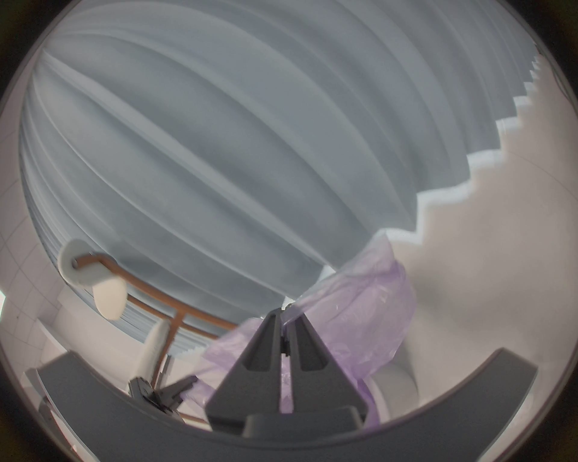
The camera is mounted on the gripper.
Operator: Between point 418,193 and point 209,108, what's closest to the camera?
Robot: point 209,108
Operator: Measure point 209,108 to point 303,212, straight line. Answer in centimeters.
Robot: 27.9 centimeters
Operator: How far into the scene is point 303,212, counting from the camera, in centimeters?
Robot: 32.3 centimeters
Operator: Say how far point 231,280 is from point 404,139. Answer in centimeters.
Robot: 63.1 centimeters
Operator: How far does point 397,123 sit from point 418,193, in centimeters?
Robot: 24.8 centimeters
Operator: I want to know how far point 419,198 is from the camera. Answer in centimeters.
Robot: 38.0 centimeters
